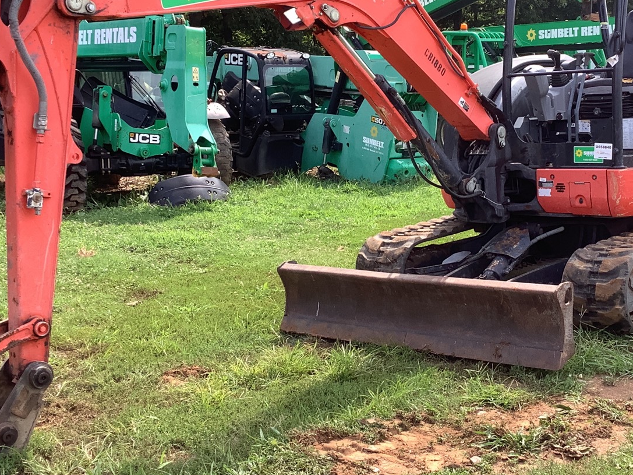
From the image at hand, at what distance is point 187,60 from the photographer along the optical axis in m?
11.3

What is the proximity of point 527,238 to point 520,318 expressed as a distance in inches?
47.2

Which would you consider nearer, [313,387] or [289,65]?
[313,387]

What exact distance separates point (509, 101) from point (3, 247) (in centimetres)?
527

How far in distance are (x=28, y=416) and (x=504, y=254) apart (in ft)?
10.7

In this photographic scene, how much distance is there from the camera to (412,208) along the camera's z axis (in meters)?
10.8

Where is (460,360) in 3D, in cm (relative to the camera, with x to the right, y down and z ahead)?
(86, 74, 551)

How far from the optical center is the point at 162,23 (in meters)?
11.7

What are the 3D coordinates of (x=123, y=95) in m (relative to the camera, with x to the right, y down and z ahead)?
(-2.55, -1.89, 12.48)

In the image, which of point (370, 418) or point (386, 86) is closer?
point (370, 418)

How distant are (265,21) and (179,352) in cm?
2030

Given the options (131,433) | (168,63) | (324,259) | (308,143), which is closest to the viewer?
(131,433)

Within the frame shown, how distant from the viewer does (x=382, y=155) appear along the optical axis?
12606mm

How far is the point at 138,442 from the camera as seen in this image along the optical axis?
4543mm

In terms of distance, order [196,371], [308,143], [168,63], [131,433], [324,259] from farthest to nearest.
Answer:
[308,143] → [168,63] → [324,259] → [196,371] → [131,433]

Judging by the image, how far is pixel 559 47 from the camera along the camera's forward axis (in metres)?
14.9

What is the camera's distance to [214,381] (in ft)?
17.5

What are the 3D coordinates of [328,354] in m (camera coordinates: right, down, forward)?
(0.08, 0.72, 5.70)

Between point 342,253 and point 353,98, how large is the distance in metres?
6.21

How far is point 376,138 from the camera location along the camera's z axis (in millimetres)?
12731

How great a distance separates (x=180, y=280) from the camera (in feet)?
25.7

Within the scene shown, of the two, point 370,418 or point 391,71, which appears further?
point 391,71

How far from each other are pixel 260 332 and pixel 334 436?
5.92 feet
